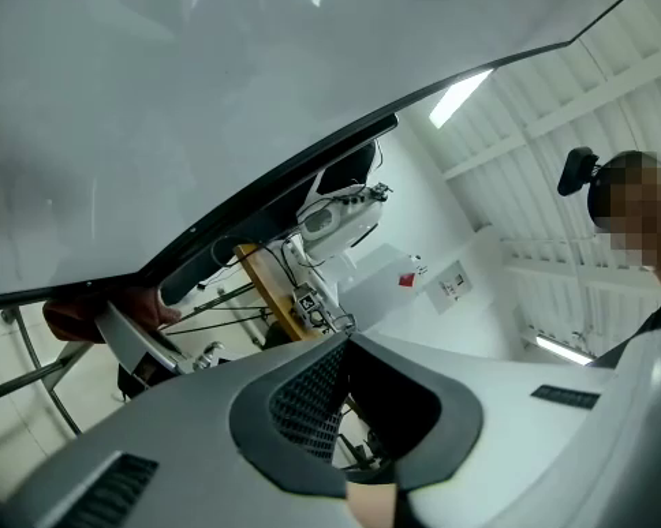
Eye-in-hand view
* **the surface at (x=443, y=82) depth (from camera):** 0.15 m.
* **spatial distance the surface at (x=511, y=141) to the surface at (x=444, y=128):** 0.96 m.
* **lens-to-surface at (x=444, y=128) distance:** 1.88 m.
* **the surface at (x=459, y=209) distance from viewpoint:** 2.34 m.
